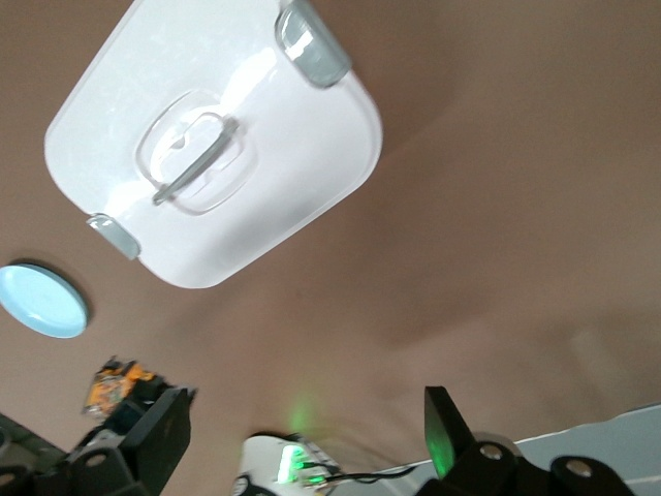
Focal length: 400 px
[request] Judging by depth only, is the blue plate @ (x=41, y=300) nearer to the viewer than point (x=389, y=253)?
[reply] No
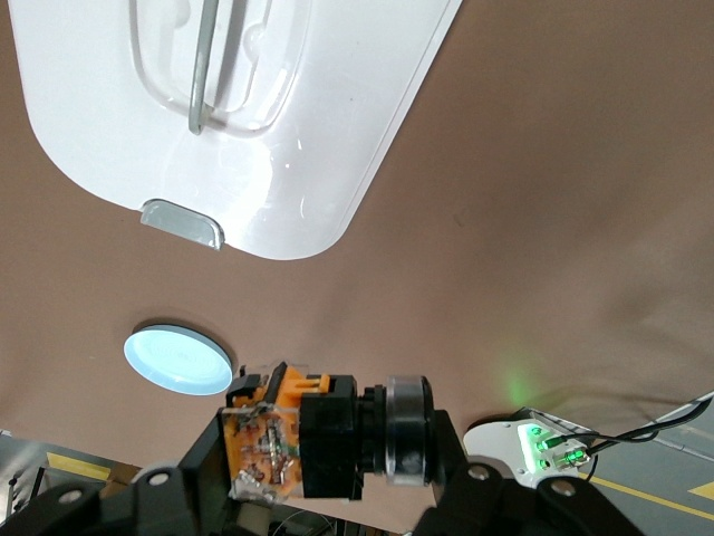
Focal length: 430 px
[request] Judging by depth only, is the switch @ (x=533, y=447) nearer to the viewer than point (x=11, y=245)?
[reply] No
